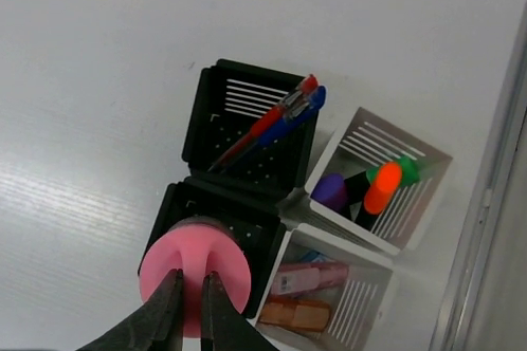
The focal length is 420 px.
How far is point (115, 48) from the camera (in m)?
0.399
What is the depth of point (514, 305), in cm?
38.0
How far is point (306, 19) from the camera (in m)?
0.398
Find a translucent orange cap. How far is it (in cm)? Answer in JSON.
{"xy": [383, 187], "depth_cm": 28.5}
